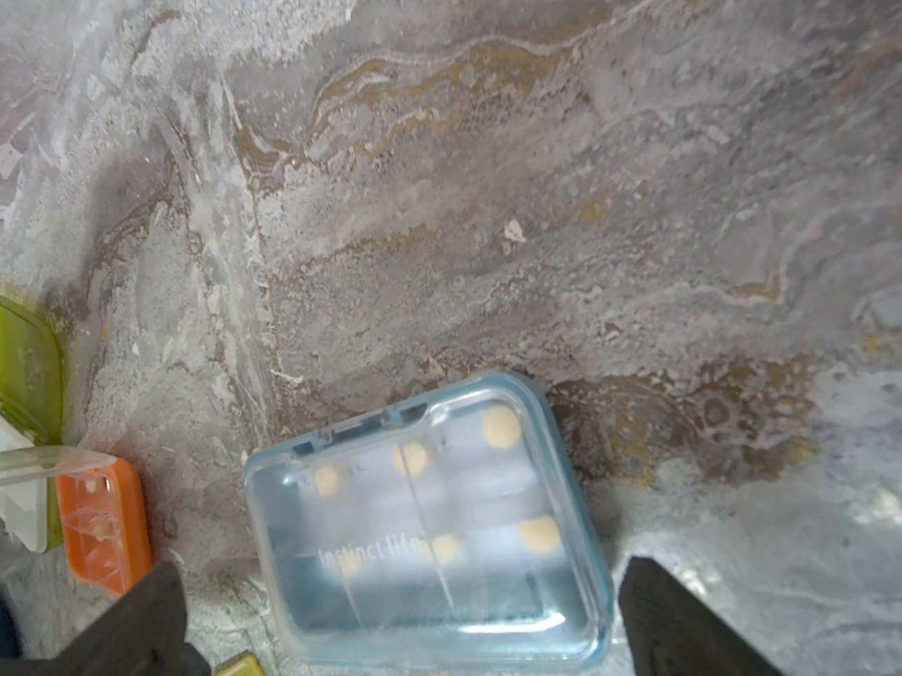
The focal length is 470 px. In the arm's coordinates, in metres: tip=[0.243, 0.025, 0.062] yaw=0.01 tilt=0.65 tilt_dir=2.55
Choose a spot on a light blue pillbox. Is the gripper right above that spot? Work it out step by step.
Light blue pillbox: pixel (426, 533)
Where the gripper would land: (498, 495)
Offset right in the picture: about -0.022 m
Offset up in the picture: about -0.017 m
Picture right, in the arm's axes = (cos(yaw), sin(yaw)) = (cos(0.01), sin(0.01)) = (1.000, 0.010)
Picture up, in the arm's axes = (-sin(yaw), cos(yaw)) = (-0.010, 1.000)
Move = offset right * picture right + offset up * picture up = -0.022 * (1.000, 0.010) + (-0.017) * (-0.010, 1.000) = (-0.022, -0.017) m
New position = tip + move = (0.243, 0.025) + (-0.022, -0.017) = (0.221, 0.008) m
Distance to move = sqrt((-0.022)^2 + (-0.017)^2) = 0.028 m
Lined up (within 0.02 m)? 0.028 >= 0.02, so no
